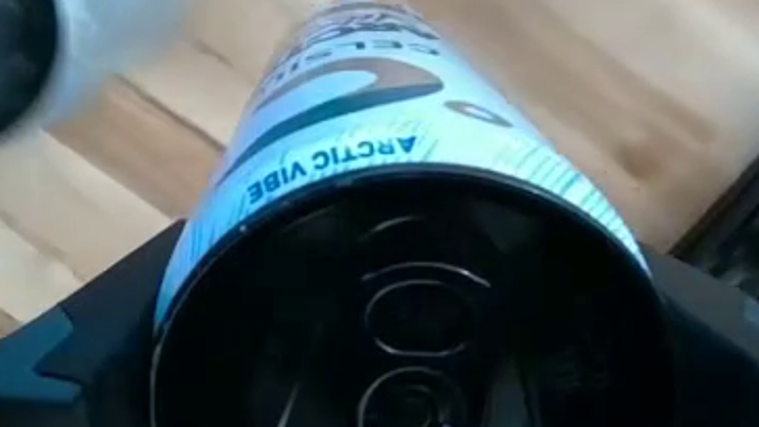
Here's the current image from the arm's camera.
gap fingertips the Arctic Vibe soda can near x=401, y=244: 41 mm
